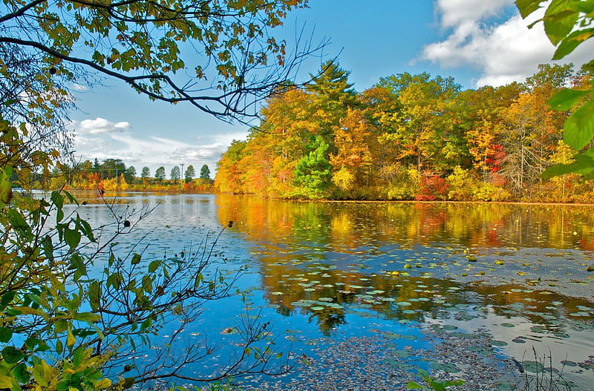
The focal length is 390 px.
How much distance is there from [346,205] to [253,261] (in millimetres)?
16196

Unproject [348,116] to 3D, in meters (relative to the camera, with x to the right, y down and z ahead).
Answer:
(3.43, -5.23, 25.69)

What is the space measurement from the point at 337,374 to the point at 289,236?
6.93m

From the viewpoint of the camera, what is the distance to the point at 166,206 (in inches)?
854

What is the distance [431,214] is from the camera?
15.9 meters

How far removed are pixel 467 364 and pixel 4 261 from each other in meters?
2.93

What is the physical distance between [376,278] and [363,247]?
2588mm

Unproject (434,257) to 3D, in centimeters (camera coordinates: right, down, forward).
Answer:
(244, 111, 685)

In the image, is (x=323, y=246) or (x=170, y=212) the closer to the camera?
(x=323, y=246)

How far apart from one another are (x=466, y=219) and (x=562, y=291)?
32.0ft

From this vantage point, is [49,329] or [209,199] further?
[209,199]

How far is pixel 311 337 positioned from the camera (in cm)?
339

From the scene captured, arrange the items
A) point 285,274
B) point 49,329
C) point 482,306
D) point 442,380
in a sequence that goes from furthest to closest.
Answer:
point 285,274
point 482,306
point 442,380
point 49,329

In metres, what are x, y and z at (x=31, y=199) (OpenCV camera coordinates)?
(-1.09, 0.02, 1.59)

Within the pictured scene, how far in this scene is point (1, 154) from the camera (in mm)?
1467

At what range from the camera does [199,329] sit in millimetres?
3615

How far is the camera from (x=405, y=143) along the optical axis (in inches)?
1066

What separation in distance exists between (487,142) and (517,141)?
5.74 ft

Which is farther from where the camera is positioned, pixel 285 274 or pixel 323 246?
pixel 323 246

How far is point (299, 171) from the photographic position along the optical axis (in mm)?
25828

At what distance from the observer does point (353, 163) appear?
25750 mm

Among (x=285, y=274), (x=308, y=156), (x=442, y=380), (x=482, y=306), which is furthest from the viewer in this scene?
(x=308, y=156)

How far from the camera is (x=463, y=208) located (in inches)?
795
